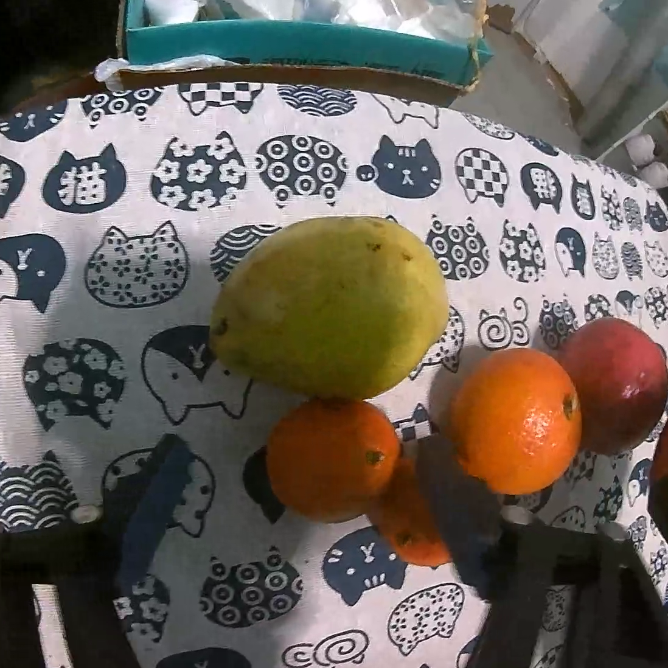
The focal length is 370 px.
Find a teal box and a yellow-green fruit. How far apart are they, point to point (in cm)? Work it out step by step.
Teal box: pixel (294, 43), depth ≈ 22.9 cm
Yellow-green fruit: pixel (334, 306), depth ≈ 9.2 cm
Offset in the image plane ≈ 22.9 cm
Depth offset = 22.9 − 9.2 = 13.7 cm
Straight-line distance = √(offset in the image plane² + depth offset²) = √(22.9² + 13.7²) = 26.7 cm
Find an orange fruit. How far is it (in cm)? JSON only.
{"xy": [516, 424], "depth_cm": 11.5}
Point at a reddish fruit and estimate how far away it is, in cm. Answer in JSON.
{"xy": [618, 370], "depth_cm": 12.1}
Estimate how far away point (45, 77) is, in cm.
40.3
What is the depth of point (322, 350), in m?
0.096
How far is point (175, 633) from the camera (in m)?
0.106
